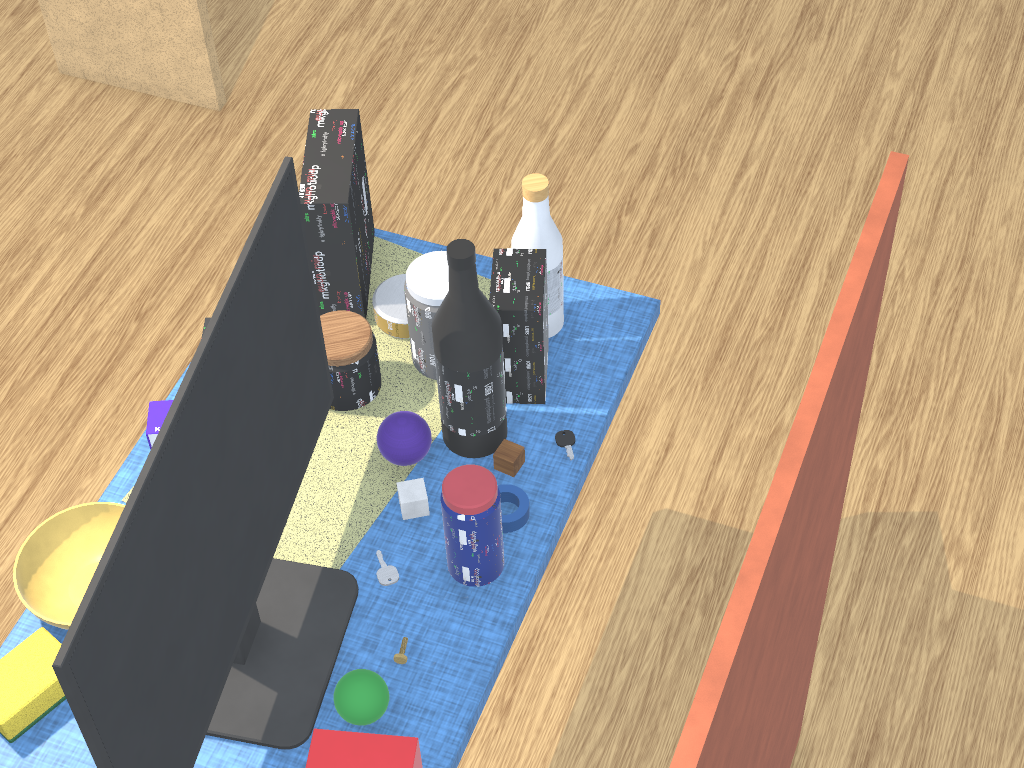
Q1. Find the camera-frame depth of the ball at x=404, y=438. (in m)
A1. 1.9

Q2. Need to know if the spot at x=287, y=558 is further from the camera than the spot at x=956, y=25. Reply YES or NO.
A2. NO

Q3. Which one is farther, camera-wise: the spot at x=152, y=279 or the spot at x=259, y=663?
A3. spot at x=152, y=279

